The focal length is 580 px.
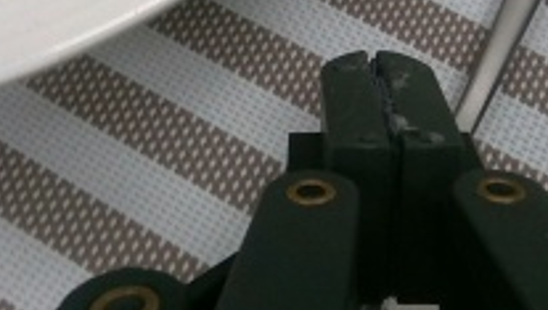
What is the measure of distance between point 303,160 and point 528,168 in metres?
0.048

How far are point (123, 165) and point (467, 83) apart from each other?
0.069 m

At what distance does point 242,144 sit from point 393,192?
40 mm

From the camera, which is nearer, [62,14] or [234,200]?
[62,14]

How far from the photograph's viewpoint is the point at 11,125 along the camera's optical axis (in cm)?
11.6

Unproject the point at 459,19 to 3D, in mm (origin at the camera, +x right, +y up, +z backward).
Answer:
(39, 28, -115)

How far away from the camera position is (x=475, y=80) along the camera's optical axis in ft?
0.362

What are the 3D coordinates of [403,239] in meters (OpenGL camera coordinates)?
(0.018, -0.012, -0.080)

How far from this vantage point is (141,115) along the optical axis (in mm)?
115

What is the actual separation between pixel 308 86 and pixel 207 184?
27 millimetres

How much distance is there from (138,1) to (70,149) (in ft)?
0.145

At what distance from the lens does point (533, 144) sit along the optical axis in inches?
4.25

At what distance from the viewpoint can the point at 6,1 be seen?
86 mm

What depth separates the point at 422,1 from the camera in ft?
0.384

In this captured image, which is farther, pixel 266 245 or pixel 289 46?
pixel 289 46

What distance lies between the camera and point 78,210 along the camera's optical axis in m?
0.111

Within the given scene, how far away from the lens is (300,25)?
11.7 centimetres

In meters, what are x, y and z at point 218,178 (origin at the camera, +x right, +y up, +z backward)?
(-0.010, -0.004, -0.111)

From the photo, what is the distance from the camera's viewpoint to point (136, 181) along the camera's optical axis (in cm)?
11.2

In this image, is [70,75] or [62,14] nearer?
[62,14]
